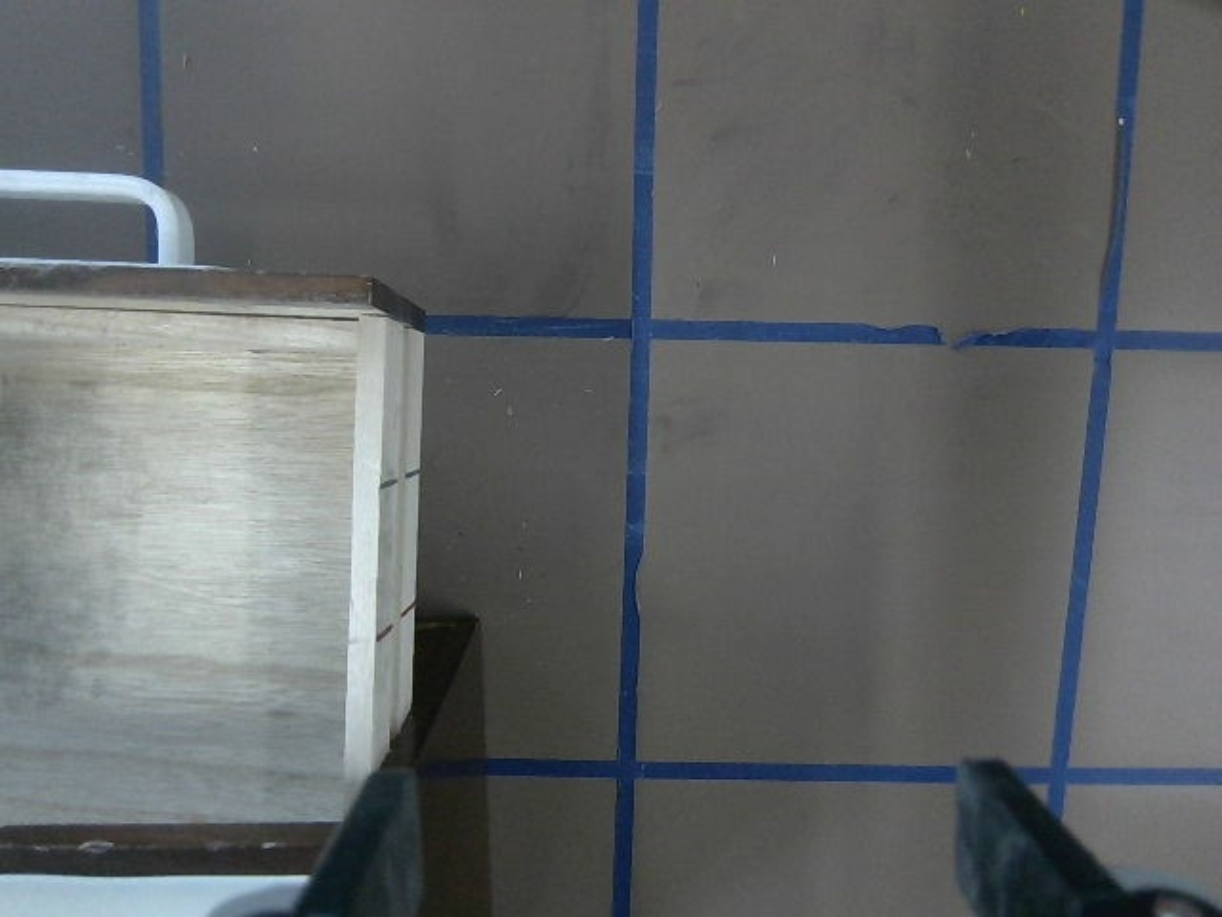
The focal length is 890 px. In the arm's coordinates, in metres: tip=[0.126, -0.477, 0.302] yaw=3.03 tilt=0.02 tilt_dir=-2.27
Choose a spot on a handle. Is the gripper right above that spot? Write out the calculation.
Handle: at (23, 186)
Spot straight below the gripper: (635, 522)
Error right in the image ≈ -0.209 m
Error up in the image ≈ 0.144 m
Image right, in the arm's axes = (cos(yaw), sin(yaw)) = (cos(3.03), sin(3.03)) = (-0.994, 0.111)
Image up, in the arm's axes = (-sin(yaw), cos(yaw)) = (-0.111, -0.994)
Move = error right × image right + error up × image up = -0.209 × (-0.994, 0.111) + 0.144 × (-0.111, -0.994) = (0.192, -0.166) m
New position = tip + move = (0.126, -0.477) + (0.192, -0.166) = (0.318, -0.643) m
Length of the move = √(0.192² + (-0.166)²) = 0.254 m
Lined up (within 0.02 m)? 0.254 ≥ 0.02, so no
